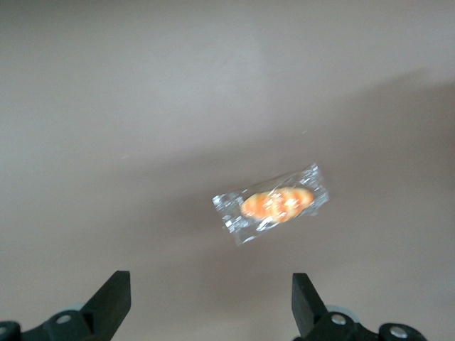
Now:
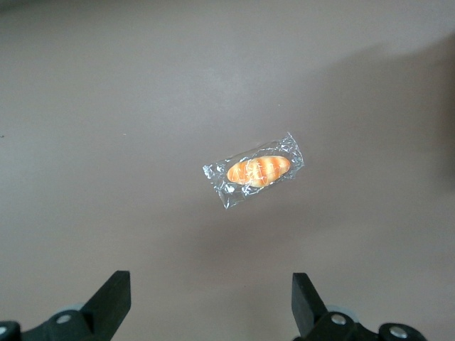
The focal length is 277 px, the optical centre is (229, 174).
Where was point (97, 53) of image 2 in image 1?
[93, 59]
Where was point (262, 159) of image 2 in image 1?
[283, 193]
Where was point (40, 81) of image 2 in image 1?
[22, 88]
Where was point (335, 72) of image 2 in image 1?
[371, 98]
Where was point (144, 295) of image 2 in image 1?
[141, 332]
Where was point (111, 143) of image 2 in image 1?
[108, 166]
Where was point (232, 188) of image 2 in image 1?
[246, 223]
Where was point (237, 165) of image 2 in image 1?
[255, 198]
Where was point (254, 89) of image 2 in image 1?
[279, 112]
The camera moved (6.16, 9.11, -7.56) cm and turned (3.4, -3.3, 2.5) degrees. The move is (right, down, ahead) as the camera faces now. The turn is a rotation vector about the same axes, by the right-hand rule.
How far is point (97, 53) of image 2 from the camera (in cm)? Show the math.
In image 1: (93, 59)
Lens distortion: small
With the camera's turn undone = (93, 59) rotated by (-3.4, 3.3, -2.5) degrees = (111, 86)
Parallax in y = 86 - 53 = 33 px
Pixels from centre = 86 - 174 = -88 px
Depth = (focal length * move down - pixels from centre * move ahead) / parallax = (277 * 9.11 - (-88) * (-7.56)) / 33 = (2523.47 - 665.28) / 33 = 1858.19 / 33 = 56.3 cm
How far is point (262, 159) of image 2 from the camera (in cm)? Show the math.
In image 1: (283, 193)
Lens distortion: small
With the camera's turn undone = (283, 193) rotated by (-3.4, 3.3, -2.5) degrees = (301, 207)
Parallax in y = 207 - 159 = 48 px
Pixels from centre = 207 - 174 = 33 px
Depth = (focal length * move down - pixels from centre * move ahead) / parallax = (277 * 9.11 - 33 * (-7.56)) / 48 = (2523.47 - (-249.48)) / 48 = 2772.95 / 48 = 57.8 cm
